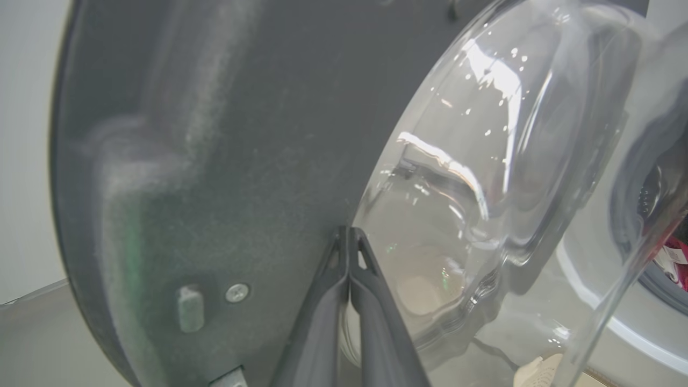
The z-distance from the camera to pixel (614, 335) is 345 mm.
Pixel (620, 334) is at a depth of 339 mm.
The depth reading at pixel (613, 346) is 349 mm.
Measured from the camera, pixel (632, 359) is 337 mm away.
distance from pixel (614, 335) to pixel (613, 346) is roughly 19 mm
